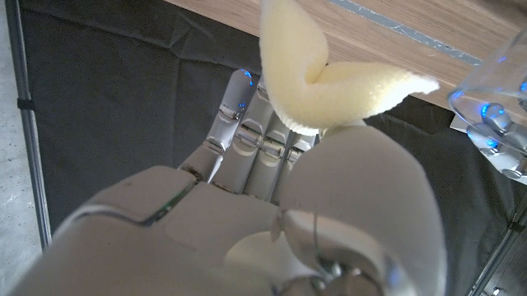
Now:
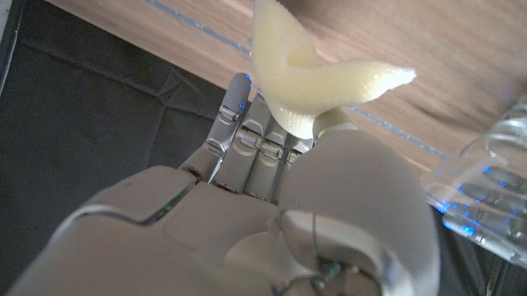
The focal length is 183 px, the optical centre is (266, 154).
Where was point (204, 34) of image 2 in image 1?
out of view
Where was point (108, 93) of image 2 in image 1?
[120, 51]
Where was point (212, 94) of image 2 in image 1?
[227, 38]
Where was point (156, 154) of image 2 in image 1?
[179, 110]
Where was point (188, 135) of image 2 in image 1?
[207, 87]
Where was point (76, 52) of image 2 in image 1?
[77, 7]
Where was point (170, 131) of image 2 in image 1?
[188, 85]
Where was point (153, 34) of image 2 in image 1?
out of view
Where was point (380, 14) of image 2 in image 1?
out of view
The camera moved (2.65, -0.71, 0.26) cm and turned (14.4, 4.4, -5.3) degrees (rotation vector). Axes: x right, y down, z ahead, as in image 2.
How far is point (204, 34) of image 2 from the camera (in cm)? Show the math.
Same point in image 1: out of view, so can't triangulate
Depth ≈ 26.6 cm
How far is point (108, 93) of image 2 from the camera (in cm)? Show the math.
Same point in image 1: (120, 51)
Lens distortion: small, but non-square pixels can throw off triangulation
Depth ≈ 45.4 cm
